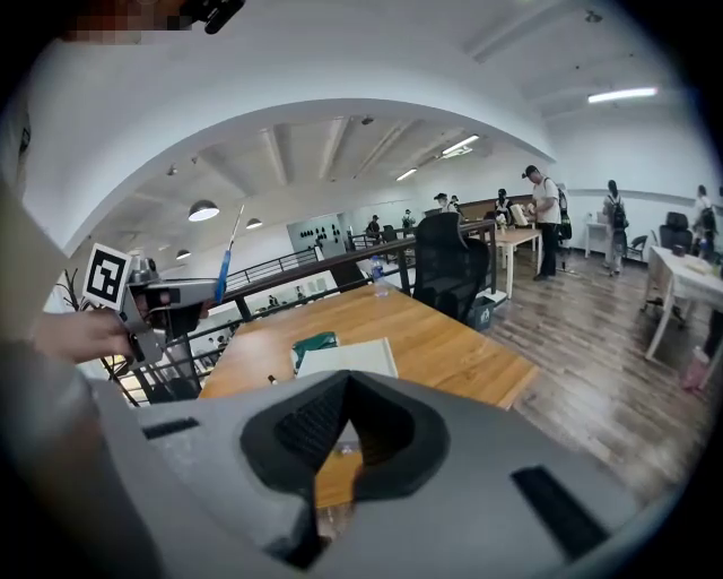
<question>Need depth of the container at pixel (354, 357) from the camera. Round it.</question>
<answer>43 centimetres, roughly.</answer>
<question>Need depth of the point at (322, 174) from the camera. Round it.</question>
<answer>510 centimetres, roughly.</answer>
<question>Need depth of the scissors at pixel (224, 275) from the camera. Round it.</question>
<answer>21 centimetres, roughly.</answer>
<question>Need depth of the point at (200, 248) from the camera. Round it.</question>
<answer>475 centimetres, roughly.</answer>
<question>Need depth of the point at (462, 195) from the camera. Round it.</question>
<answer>451 centimetres, roughly.</answer>
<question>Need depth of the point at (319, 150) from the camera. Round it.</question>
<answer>380 centimetres, roughly.</answer>
